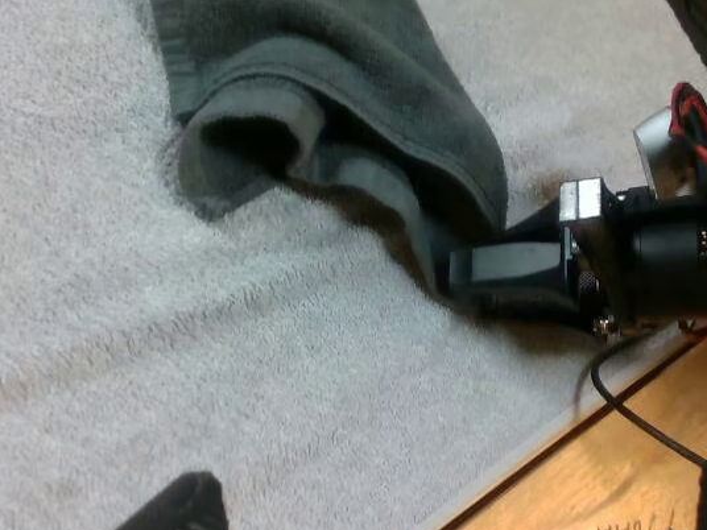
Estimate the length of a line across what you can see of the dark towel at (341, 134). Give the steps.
Actual span ≈ 16.0 cm
Opposite edges: (185, 134), (491, 134)
Apparent span = 491 − 185 = 306 px
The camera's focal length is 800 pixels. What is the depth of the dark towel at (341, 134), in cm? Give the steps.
Depth = focal length × actual span / apparent span = 800 × 16.0 / 306 = 41.8 cm
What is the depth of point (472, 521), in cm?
41.7
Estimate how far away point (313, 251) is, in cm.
41.7
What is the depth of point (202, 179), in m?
0.39
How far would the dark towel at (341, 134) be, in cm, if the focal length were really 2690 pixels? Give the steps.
Depth = focal length × actual span / apparent span = 2690 × 16.0 / 306 = 140.7 cm
